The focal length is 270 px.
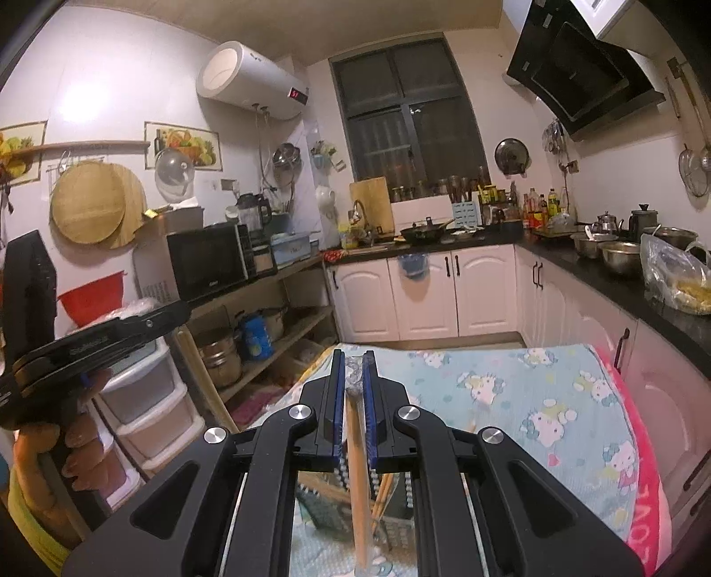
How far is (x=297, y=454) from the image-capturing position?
6.3 cm

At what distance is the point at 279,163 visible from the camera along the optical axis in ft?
6.225

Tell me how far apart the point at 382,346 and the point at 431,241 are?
0.809m

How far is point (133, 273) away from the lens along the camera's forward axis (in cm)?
91.6

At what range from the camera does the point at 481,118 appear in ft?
5.589

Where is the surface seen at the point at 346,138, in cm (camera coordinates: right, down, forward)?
(-5.7, -134.0, 211.7)

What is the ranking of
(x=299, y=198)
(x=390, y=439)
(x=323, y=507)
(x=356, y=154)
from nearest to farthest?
(x=390, y=439)
(x=323, y=507)
(x=299, y=198)
(x=356, y=154)

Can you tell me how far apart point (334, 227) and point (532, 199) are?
62.57 inches

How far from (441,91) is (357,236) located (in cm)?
153.0

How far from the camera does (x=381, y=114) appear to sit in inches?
82.46

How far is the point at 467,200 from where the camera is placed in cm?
194.7

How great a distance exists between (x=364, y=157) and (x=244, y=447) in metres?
2.550

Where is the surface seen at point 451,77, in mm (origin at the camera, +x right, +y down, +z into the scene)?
(869, -1891, 1729)

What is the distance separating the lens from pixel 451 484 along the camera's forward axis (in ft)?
0.155

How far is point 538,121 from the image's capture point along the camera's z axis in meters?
1.474

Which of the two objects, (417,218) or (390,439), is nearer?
(390,439)

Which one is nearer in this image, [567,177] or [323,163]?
[567,177]

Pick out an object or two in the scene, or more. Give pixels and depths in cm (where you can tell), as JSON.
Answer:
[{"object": "basket", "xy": [329, 506], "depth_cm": 23.3}, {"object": "black counter", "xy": [631, 293]}]
